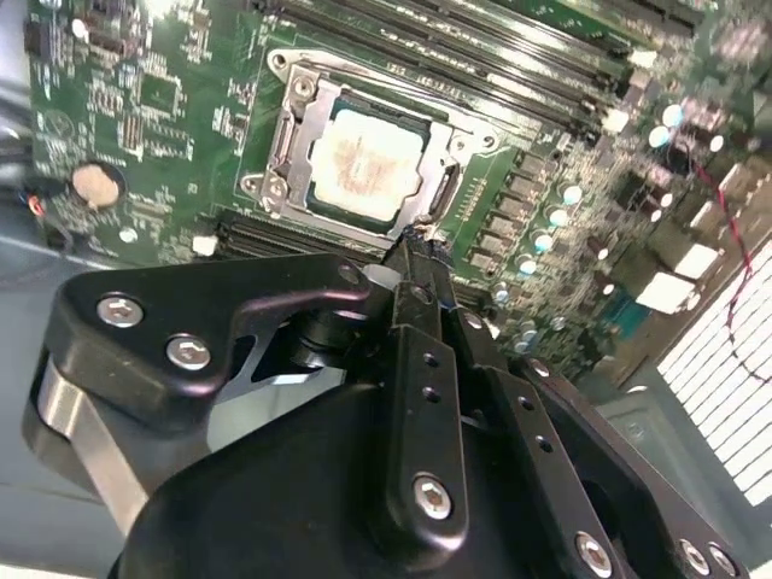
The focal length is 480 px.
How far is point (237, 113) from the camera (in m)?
0.203
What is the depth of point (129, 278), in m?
0.077
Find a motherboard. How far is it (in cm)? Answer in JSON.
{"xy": [550, 138], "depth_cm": 20.9}
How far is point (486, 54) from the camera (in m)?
0.190
